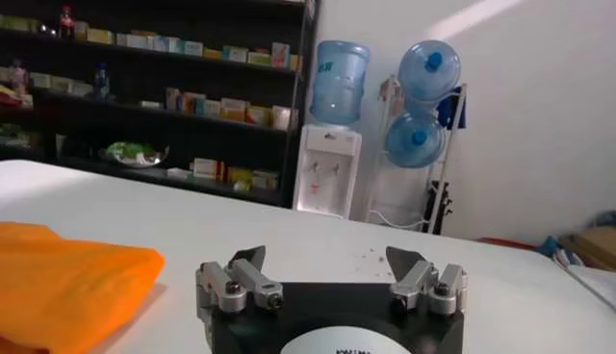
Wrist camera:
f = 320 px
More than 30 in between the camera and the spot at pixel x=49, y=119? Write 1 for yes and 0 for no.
1
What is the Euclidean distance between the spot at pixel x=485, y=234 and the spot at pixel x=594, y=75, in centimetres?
103.3 cm
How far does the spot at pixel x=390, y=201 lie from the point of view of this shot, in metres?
1.991 m
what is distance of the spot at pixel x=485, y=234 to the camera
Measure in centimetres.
197.1 cm
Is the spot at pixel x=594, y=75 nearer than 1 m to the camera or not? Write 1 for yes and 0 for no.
0
